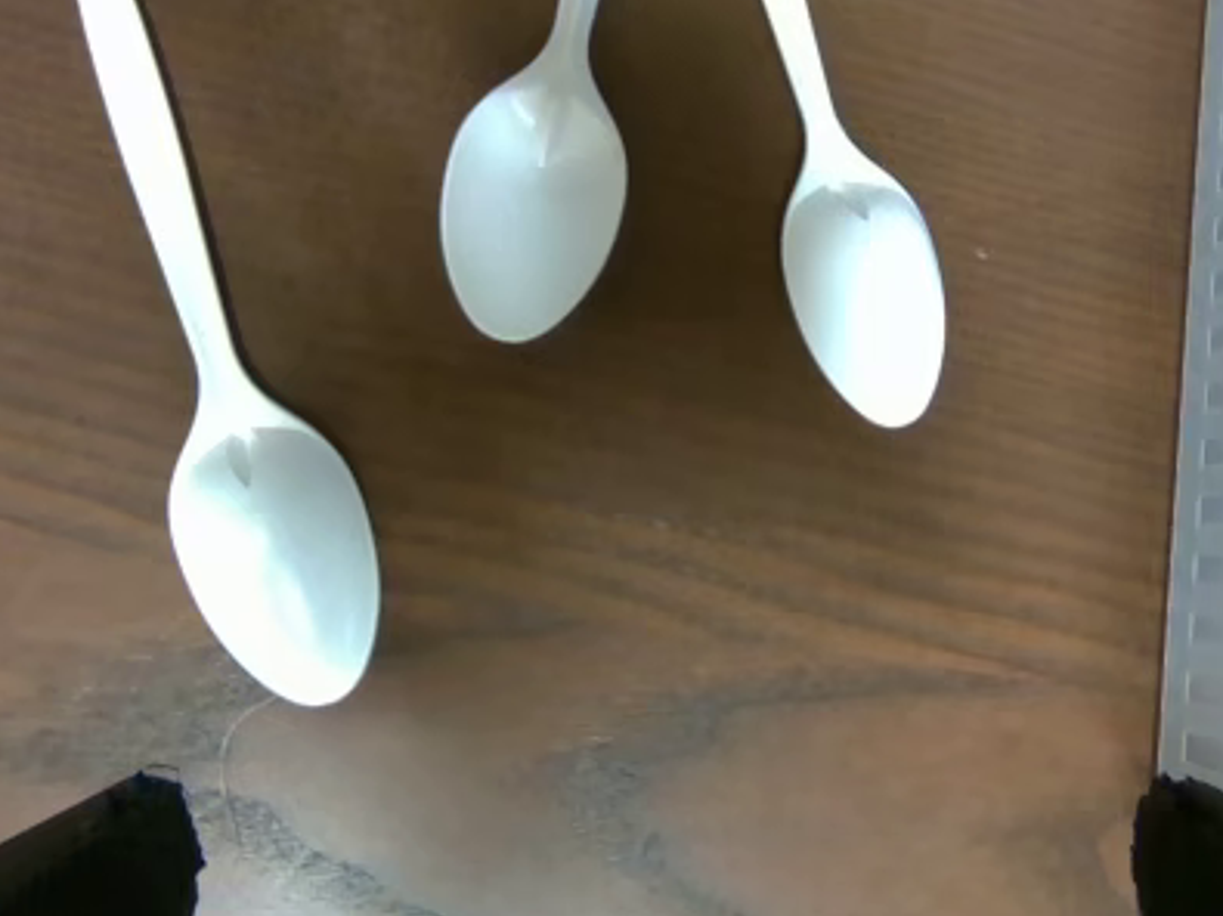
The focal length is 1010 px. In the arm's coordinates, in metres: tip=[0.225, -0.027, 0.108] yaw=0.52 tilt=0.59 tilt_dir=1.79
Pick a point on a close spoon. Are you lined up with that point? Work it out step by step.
Close spoon: pixel (264, 505)
Where the gripper would land: (537, 694)
Offset right in the image ≈ -0.055 m
Offset up in the image ≈ 0.038 m
Image right, in the arm's axes = (cos(yaw), sin(yaw)) = (cos(0.52), sin(0.52)) = (0.868, 0.497)
Image up, in the arm's axes = (-sin(yaw), cos(yaw)) = (-0.497, 0.868)
Move = offset right · image right + offset up · image up = -0.055 · (0.868, 0.497) + 0.038 · (-0.497, 0.868) = (-0.067, 0.006) m
New position = tip + move = (0.225, -0.027) + (-0.067, 0.006) = (0.158, -0.021) m
Length of the move = √((-0.067)² + 0.006²) = 0.067 m
Lined up (within 0.02 m)? 0.067 ≥ 0.02, so no
